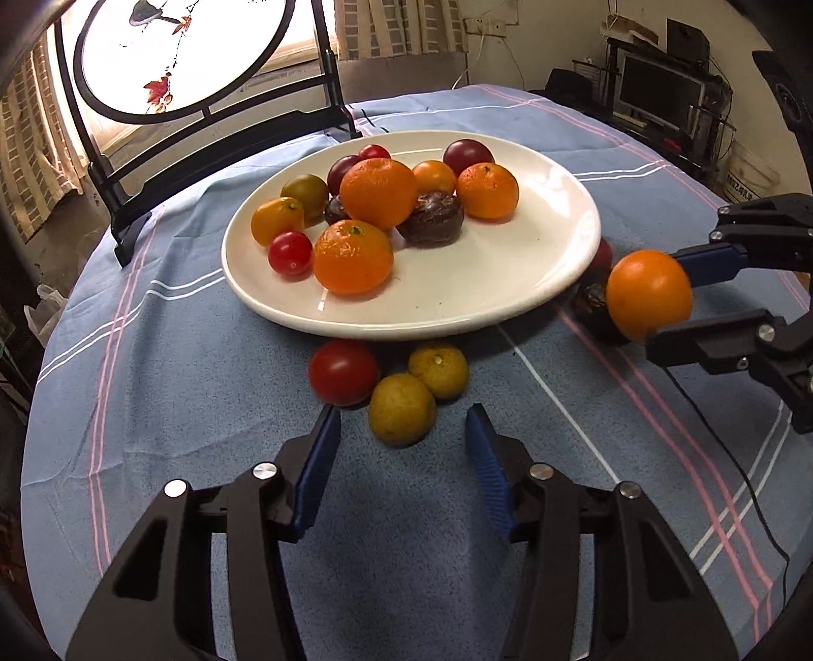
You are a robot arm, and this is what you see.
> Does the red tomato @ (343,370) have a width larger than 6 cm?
No
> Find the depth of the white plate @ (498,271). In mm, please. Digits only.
171
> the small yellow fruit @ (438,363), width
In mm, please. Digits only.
26
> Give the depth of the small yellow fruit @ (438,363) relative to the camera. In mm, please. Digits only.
123
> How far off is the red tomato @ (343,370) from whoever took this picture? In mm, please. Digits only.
124
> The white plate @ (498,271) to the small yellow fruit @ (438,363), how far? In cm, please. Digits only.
7.9
